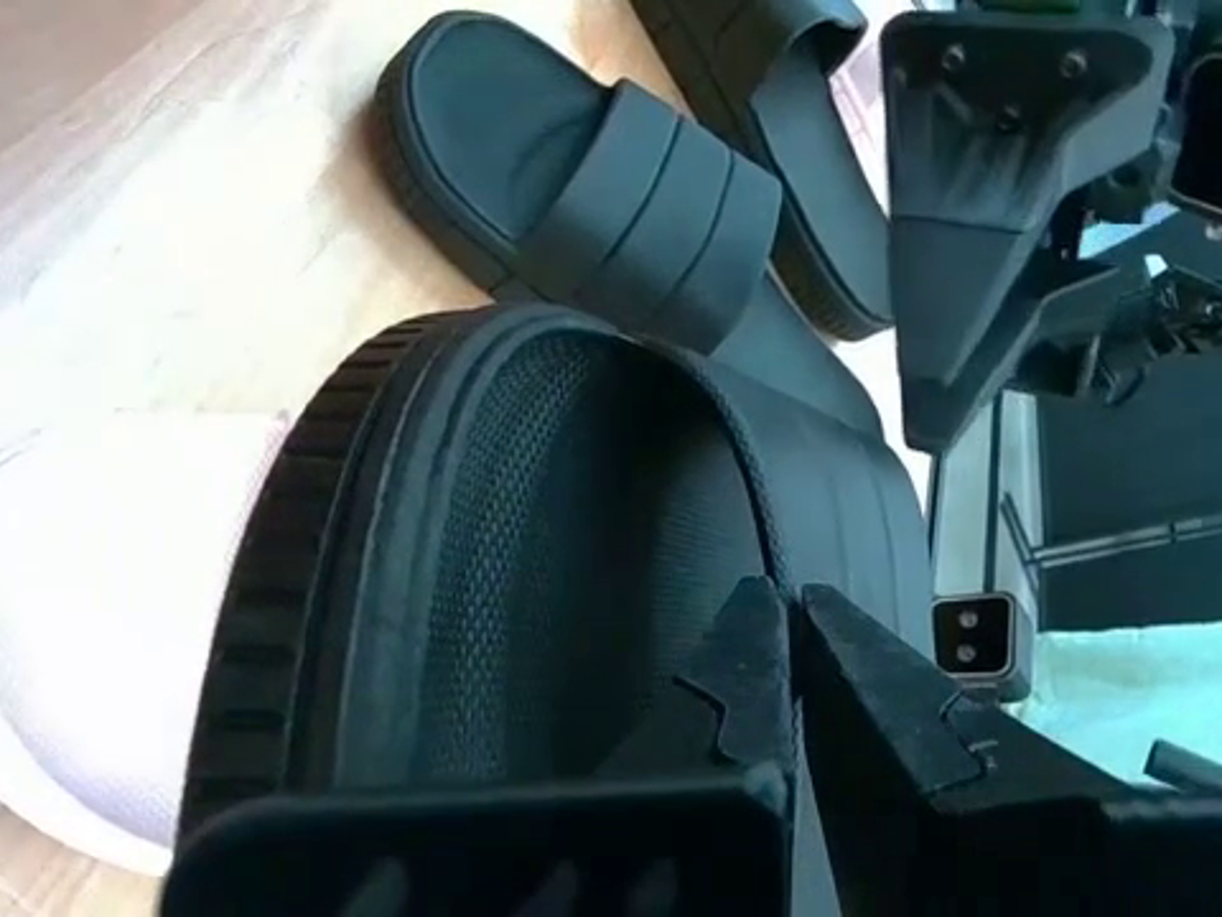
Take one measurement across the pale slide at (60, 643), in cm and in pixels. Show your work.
True size ≈ 7.9 cm
Edges: (13, 812), (126, 412)
Apparent size = √((126 - 13)² + (812 - 412)²) = 416 px
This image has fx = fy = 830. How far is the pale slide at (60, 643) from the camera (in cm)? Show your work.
Depth = focal length × true size / apparent size = 830 × 7.9 / 416 = 15.8 cm
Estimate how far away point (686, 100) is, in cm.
37.2
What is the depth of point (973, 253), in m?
0.169
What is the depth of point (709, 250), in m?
0.258
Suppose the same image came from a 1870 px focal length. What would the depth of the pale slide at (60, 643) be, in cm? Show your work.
Depth = focal length × true size / apparent size = 1870 × 7.9 / 416 = 35.5 cm
